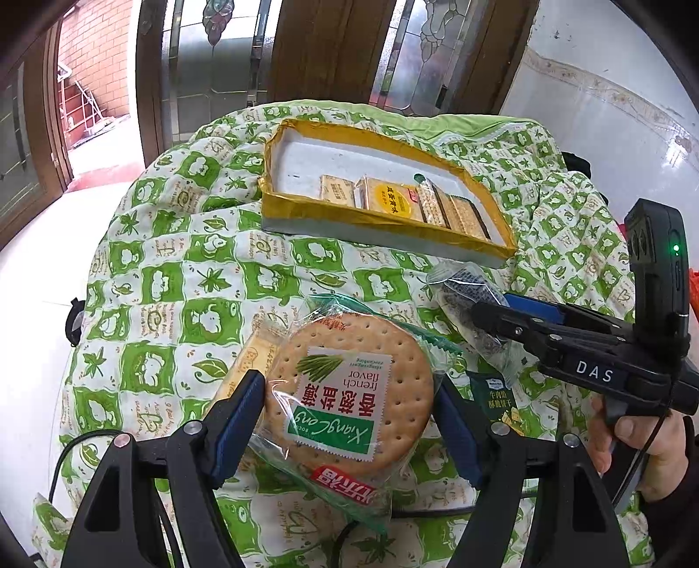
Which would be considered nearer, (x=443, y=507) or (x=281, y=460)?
(x=281, y=460)

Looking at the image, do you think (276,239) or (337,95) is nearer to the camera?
(276,239)

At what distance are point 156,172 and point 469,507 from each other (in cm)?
40.1

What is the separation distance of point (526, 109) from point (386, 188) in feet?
3.80

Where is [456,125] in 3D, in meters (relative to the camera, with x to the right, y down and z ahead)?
(0.271, -0.432, 0.514)

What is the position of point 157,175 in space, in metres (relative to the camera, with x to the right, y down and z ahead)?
(-0.196, -0.131, 0.205)

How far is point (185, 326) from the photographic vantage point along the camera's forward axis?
0.539 feet

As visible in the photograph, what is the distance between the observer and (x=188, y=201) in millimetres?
226

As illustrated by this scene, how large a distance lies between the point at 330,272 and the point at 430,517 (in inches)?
7.99

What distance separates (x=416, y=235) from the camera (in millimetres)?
245

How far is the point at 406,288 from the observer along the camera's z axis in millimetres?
228

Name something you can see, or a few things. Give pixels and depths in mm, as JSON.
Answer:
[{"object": "round biscuit packet", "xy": [350, 393], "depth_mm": 102}]

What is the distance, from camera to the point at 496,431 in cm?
6.9

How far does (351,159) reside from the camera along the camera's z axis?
334 millimetres

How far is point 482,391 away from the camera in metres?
0.19

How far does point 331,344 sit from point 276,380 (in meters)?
0.03

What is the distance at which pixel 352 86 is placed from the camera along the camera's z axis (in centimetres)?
81.4

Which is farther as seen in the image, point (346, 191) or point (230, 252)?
point (346, 191)
